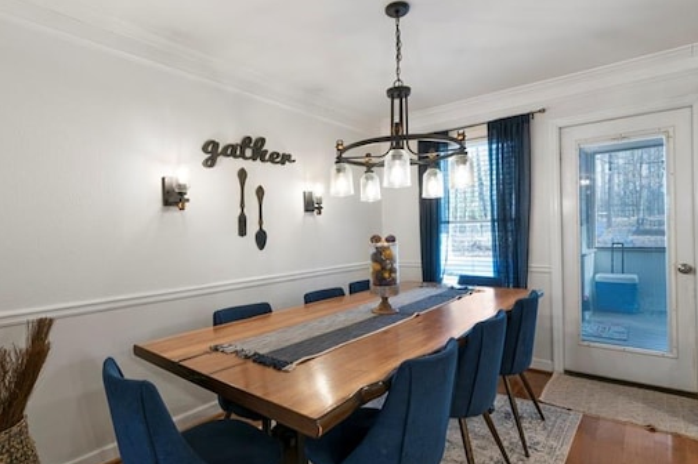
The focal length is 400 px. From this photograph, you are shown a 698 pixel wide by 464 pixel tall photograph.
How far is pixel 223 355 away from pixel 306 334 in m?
0.46

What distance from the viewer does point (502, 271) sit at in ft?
12.8

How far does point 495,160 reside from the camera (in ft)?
12.9

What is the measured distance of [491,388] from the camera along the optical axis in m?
2.07

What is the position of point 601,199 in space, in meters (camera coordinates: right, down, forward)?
(2.19, -0.29, 3.61)

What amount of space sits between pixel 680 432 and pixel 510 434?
42.1 inches

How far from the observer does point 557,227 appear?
12.2 feet

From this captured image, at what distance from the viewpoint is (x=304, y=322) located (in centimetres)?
232

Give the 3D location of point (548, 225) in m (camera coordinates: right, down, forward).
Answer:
(1.80, -0.06, 3.75)

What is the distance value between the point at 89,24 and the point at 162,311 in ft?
5.92

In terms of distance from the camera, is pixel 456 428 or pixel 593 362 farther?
pixel 593 362

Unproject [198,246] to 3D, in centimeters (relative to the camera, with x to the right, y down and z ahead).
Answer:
(-110, 10, 283)

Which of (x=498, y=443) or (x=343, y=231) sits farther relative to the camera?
(x=343, y=231)

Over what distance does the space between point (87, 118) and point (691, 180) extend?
426 cm

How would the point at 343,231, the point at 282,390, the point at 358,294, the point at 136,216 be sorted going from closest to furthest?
the point at 282,390, the point at 136,216, the point at 358,294, the point at 343,231

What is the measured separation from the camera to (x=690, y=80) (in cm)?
315

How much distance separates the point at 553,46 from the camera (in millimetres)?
2949

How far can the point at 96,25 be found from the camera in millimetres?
2210

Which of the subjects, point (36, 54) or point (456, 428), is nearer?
point (36, 54)

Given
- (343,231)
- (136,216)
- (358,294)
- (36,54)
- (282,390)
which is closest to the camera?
(282,390)

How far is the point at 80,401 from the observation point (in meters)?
2.19

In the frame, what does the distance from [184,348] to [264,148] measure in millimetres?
1969

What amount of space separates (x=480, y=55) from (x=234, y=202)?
7.17 feet
